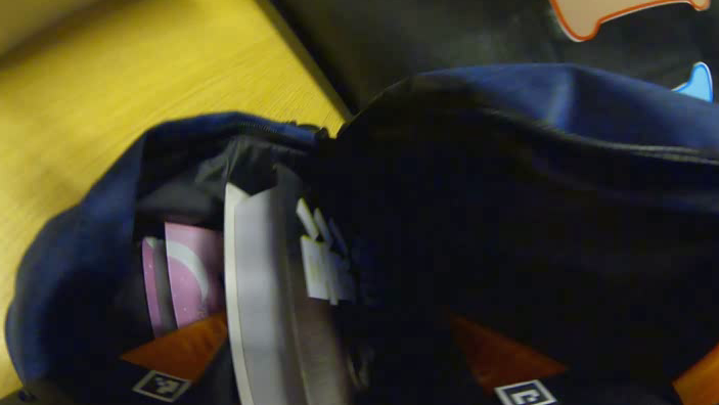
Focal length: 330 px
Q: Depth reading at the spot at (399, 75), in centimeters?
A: Roughly 36.3 centimeters from the viewpoint.
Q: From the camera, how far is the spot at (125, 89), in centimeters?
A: 17.6 centimeters or so.
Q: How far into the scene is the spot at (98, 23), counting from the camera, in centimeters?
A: The spot at (98, 23) sits about 14.6 centimeters away.
